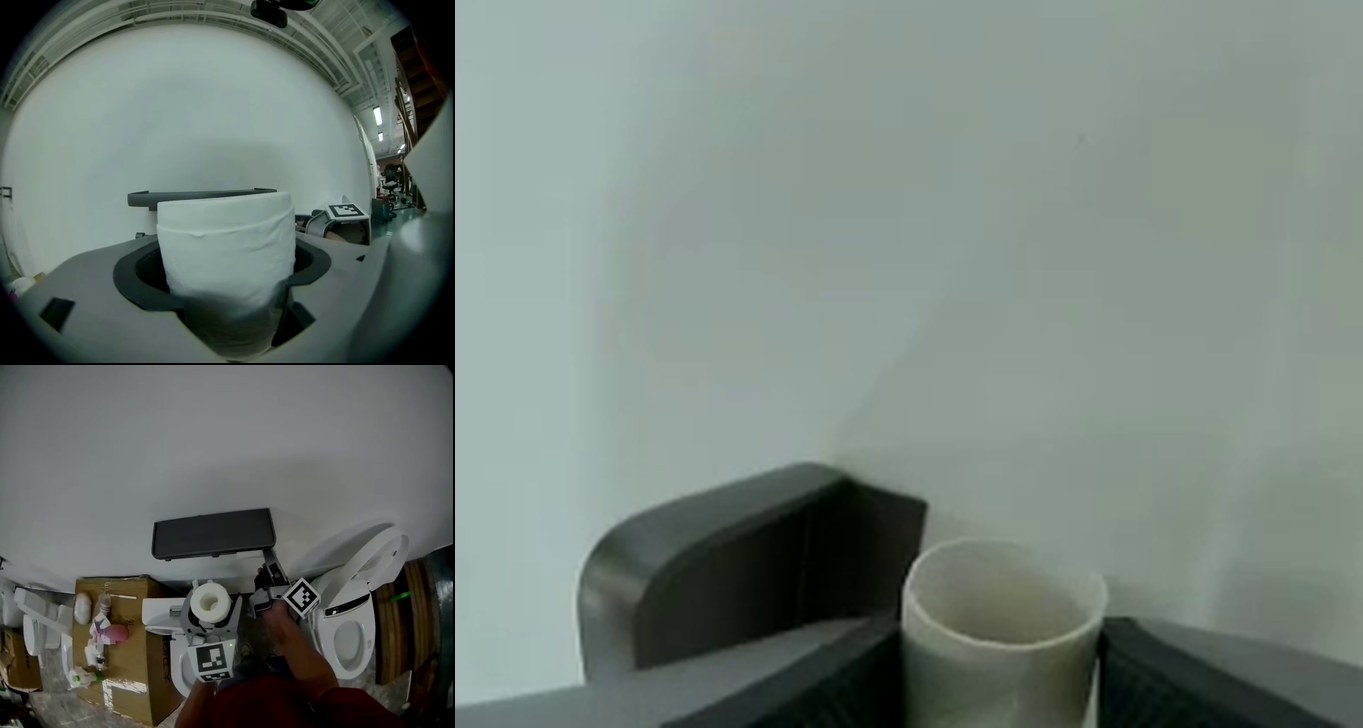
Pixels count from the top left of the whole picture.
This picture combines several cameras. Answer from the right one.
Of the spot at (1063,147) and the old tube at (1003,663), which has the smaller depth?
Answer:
The old tube at (1003,663).
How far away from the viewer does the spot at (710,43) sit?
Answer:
Approx. 19.9cm.
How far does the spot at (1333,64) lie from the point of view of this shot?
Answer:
Approx. 11.1cm.
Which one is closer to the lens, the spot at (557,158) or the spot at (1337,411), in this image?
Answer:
The spot at (1337,411).
